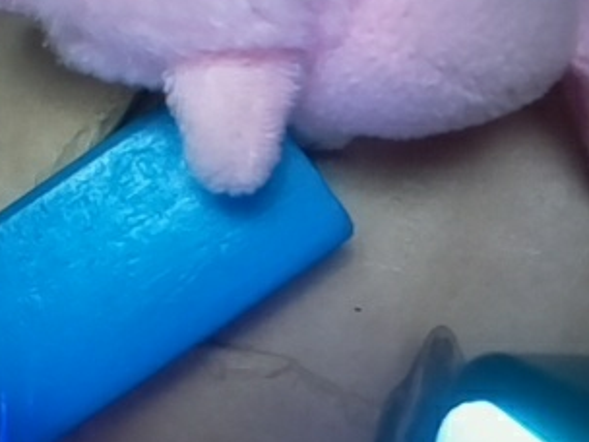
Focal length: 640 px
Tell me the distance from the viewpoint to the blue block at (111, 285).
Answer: 8.1cm
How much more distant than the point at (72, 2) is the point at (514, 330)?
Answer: 3.4cm
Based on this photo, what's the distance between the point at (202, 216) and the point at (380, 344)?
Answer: 3.4cm
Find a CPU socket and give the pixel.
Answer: no CPU socket in this image
